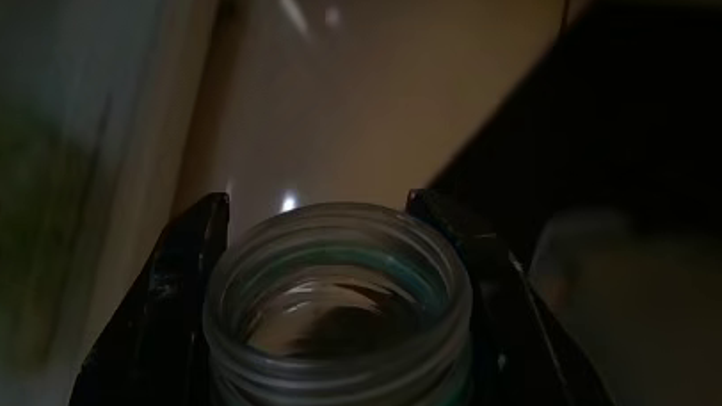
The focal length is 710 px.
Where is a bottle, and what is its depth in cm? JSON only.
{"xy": [336, 308], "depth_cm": 8.6}
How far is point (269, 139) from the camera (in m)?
0.532
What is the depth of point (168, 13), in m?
0.504
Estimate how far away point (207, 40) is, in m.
0.555
